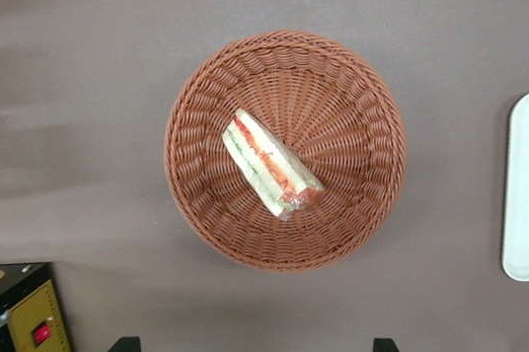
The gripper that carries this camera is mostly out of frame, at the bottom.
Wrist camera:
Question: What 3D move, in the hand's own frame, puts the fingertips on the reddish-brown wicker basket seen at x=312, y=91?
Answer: 4.3 centimetres to the right, 15.3 centimetres up, 35.6 centimetres forward

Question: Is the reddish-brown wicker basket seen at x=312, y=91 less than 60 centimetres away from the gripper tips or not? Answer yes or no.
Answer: yes

